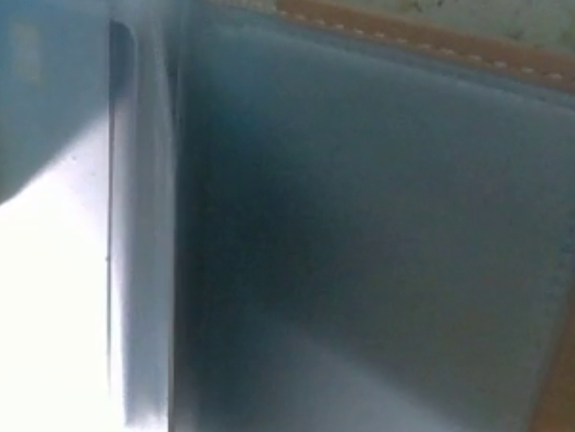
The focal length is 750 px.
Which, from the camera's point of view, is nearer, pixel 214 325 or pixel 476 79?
pixel 476 79

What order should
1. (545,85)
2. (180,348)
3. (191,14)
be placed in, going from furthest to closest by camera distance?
(180,348) > (191,14) > (545,85)

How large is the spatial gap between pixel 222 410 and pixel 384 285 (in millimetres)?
45

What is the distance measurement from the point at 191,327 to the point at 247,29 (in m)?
0.054

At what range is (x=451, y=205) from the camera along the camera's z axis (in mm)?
100

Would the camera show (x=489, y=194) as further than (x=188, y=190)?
No

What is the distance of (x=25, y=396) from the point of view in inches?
7.20

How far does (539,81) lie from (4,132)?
0.326 feet

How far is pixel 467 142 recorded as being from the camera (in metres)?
0.097

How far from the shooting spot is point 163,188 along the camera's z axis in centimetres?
12.5

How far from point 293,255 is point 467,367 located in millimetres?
29

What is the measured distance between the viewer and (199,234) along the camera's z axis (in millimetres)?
126

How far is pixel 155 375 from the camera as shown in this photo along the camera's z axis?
0.473 ft

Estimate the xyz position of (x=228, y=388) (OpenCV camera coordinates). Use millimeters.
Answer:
(-11, 31, 134)

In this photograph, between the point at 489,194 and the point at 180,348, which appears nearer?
the point at 489,194

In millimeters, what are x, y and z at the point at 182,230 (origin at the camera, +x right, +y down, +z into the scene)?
(-18, 2, 127)

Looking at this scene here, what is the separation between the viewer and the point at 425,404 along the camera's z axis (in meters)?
0.111

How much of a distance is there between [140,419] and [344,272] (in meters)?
0.066

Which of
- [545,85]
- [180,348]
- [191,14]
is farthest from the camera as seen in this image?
[180,348]

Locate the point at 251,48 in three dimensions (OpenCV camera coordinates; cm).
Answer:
(-0.5, -2.4, 11.0)

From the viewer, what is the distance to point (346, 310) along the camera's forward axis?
11.4cm

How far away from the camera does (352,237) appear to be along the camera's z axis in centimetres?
11.0
